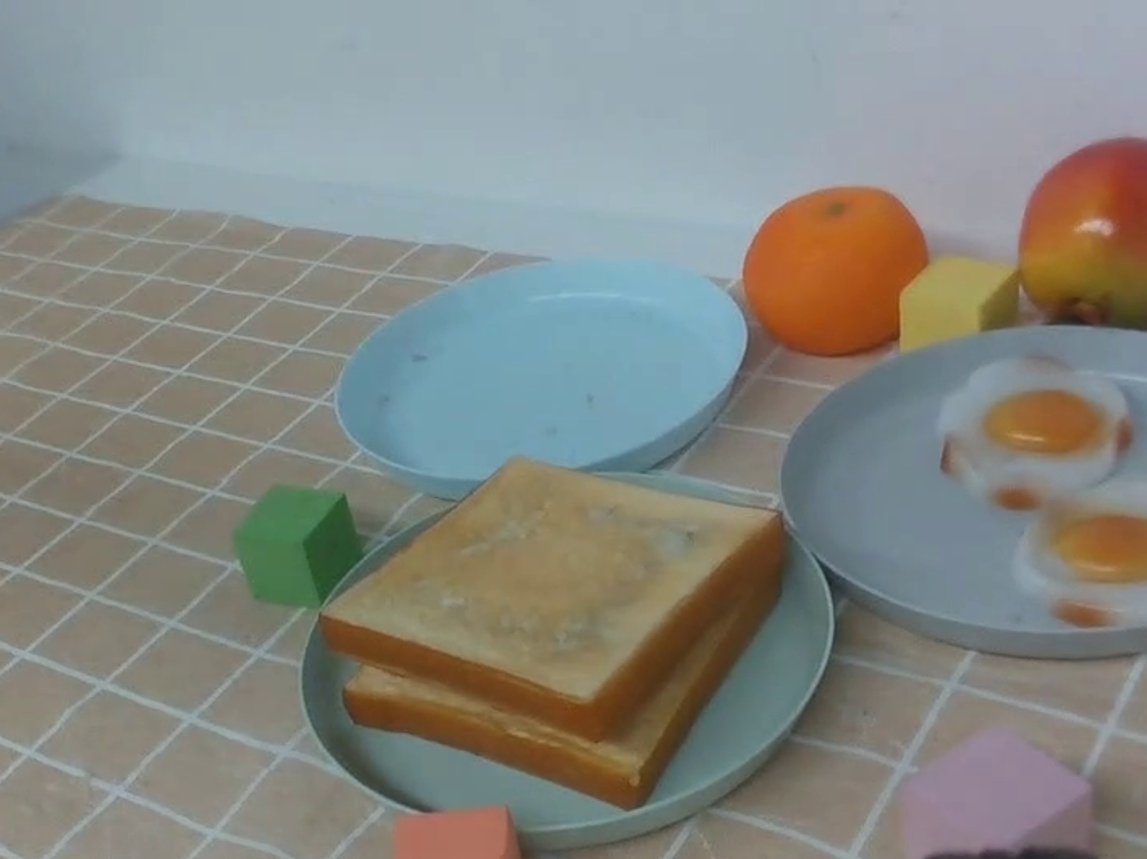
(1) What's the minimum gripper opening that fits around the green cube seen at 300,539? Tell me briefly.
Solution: 0.053m
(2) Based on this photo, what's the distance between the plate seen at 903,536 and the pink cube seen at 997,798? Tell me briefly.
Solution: About 0.162m apart.
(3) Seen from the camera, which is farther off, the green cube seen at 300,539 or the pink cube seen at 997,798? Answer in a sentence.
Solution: The green cube, it's more distant.
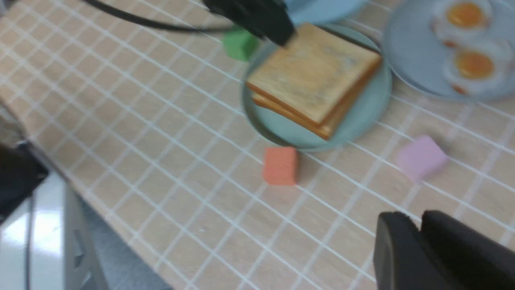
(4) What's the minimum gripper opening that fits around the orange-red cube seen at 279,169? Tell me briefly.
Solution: 0.036m
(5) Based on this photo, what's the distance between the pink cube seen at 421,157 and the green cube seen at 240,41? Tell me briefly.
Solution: About 0.276m apart.
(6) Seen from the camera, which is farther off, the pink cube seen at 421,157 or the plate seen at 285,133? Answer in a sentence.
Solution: The plate, it's more distant.
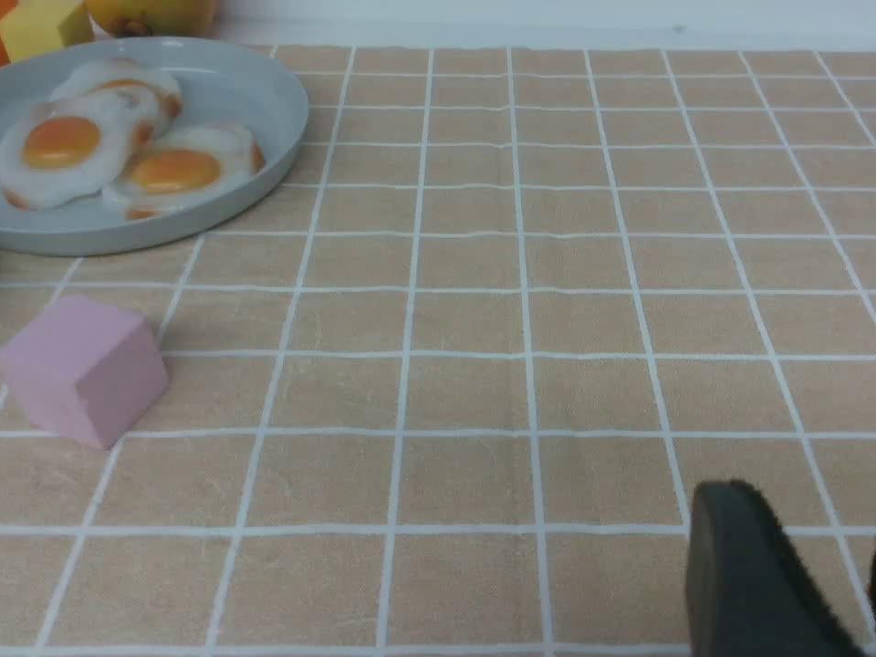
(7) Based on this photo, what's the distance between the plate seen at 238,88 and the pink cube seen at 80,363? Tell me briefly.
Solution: About 0.246m apart.
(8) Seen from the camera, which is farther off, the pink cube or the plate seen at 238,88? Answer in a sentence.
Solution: The plate, it's more distant.
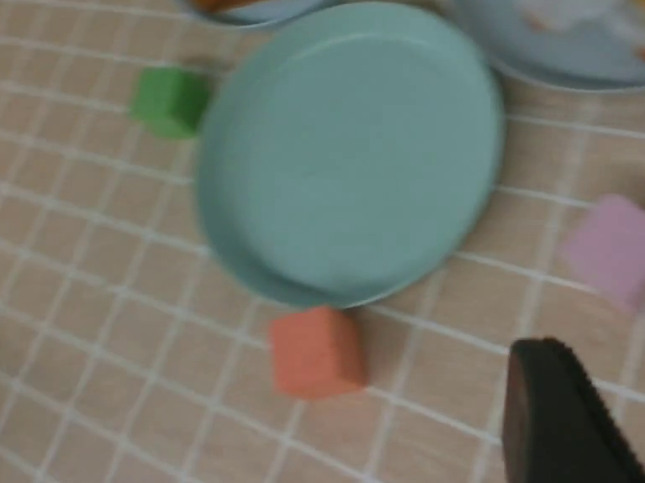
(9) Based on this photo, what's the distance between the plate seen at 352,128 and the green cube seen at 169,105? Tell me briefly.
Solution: About 0.117m apart.
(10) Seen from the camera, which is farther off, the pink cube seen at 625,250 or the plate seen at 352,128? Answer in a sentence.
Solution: The plate, it's more distant.
